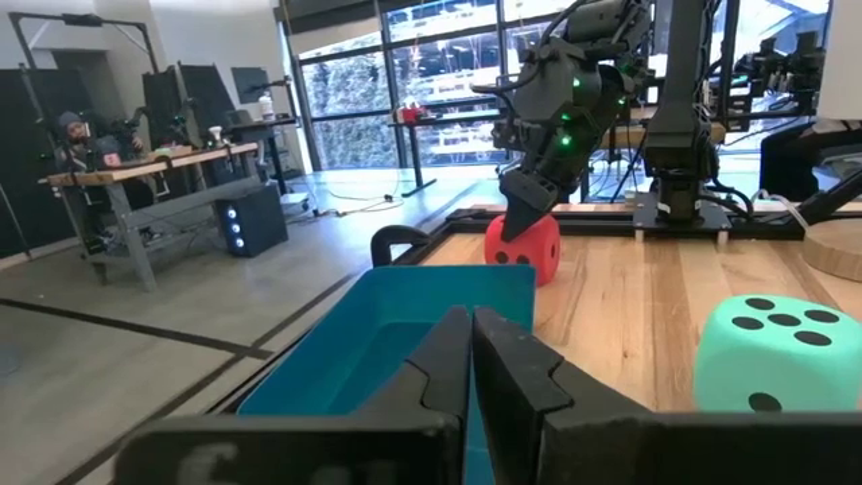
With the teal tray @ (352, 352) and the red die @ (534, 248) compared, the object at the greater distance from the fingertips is the red die.
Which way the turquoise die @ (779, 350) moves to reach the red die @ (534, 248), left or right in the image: left.
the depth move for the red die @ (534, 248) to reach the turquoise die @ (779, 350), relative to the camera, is closer
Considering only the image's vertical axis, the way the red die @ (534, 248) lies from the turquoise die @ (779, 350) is up.
